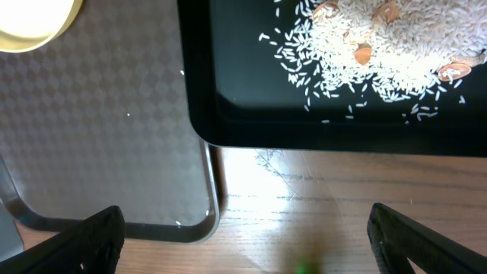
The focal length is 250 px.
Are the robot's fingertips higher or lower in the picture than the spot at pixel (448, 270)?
Higher.
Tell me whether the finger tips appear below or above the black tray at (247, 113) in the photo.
Below.
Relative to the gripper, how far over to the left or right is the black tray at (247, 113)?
Right: 0.5cm.
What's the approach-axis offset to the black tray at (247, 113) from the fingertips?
Approximately 14.0cm.
